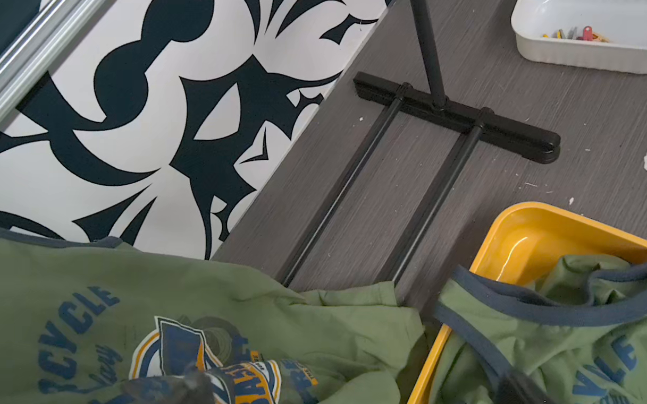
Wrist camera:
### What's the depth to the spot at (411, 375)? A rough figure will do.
About 47 centimetres.

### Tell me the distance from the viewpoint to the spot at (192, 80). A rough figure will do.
58 centimetres, roughly.

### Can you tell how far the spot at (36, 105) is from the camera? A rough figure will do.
The spot at (36, 105) sits about 45 centimetres away.

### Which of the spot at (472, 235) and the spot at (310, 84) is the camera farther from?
The spot at (310, 84) is more distant.

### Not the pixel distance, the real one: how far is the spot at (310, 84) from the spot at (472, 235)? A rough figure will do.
The distance is about 44 centimetres.

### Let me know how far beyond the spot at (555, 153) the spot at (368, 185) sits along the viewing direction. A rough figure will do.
Depth difference is 13 centimetres.

